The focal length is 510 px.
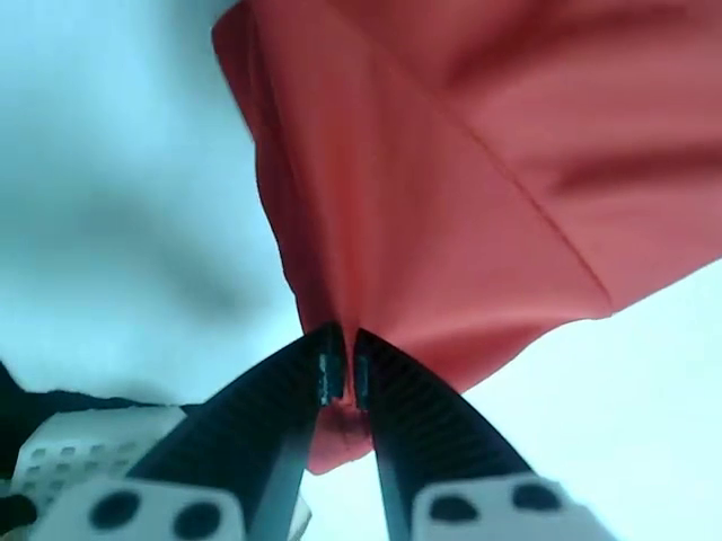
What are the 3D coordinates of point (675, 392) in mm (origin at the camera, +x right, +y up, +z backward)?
(126, -51, -201)

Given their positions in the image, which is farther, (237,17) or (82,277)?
(82,277)

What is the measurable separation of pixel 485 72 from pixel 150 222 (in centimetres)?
11.7

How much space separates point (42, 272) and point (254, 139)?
0.088 metres

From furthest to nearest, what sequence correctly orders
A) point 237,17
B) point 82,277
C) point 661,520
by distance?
1. point 661,520
2. point 82,277
3. point 237,17

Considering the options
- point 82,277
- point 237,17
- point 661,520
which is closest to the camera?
point 237,17

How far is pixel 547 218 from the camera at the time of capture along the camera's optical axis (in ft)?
0.574

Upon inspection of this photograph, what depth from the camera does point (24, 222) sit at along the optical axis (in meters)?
0.169

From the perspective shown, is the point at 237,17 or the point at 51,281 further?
the point at 51,281

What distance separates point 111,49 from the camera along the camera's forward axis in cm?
15.0

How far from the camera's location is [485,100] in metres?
0.158

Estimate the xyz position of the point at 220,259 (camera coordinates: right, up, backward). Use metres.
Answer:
(-0.046, 0.001, -0.176)

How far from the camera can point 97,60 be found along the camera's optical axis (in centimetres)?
15.1

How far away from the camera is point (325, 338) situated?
126mm

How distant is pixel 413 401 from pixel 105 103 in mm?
127

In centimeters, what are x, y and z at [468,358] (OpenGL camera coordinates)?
(4.2, -3.5, -18.7)

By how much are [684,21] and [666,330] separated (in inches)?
4.16

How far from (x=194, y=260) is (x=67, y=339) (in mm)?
58

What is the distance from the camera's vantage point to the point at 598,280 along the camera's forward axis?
180mm

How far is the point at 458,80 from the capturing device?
0.156 meters

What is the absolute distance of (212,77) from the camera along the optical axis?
15.4 cm

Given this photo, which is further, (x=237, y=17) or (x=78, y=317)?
(x=78, y=317)

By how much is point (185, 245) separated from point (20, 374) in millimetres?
84
